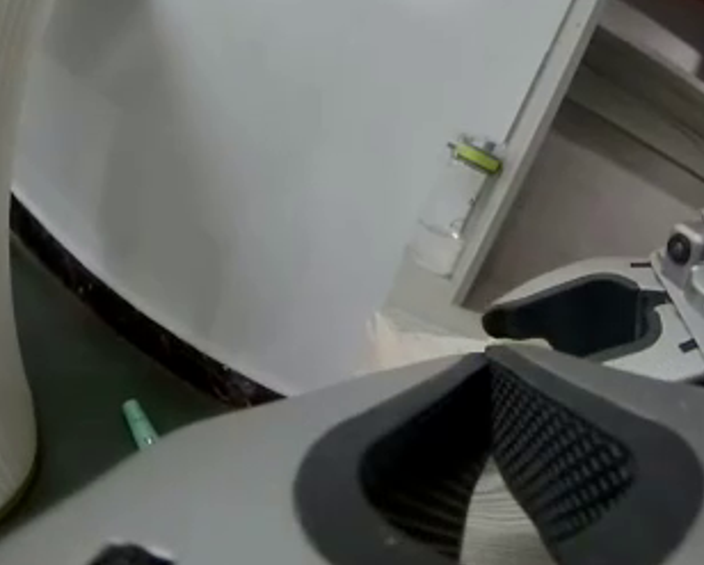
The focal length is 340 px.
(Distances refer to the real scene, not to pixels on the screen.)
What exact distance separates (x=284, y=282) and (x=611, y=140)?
1.610 ft

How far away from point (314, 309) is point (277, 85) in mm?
317

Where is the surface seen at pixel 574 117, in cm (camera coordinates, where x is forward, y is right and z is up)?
(32.4, 26.7, 19.3)

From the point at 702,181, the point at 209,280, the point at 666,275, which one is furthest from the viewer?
the point at 209,280

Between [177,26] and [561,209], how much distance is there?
61.6 cm

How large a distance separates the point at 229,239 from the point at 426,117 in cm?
32.8

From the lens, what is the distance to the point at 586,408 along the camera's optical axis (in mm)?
65

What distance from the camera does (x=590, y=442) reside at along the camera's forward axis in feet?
0.206

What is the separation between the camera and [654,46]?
0.877 ft

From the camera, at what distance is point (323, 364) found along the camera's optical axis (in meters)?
0.560

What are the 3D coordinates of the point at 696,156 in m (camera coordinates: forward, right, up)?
(0.294, 0.459, 0.144)

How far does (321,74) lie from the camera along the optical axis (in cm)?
40.6

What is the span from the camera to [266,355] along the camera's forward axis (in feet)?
1.886

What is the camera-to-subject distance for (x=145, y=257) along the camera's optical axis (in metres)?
0.563

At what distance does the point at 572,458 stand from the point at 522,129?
0.333 metres

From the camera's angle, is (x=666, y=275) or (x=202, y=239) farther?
(x=202, y=239)

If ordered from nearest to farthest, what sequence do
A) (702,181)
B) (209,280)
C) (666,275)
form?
(666,275) < (702,181) < (209,280)

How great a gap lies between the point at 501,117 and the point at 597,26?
0.562 feet

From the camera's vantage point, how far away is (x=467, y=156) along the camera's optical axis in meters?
0.322

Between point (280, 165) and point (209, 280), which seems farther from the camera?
point (209, 280)

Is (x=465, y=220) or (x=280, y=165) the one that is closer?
(x=465, y=220)

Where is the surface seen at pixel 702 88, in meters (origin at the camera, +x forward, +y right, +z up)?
(0.182, 0.333, 0.171)

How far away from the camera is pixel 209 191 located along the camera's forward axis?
49.8 centimetres
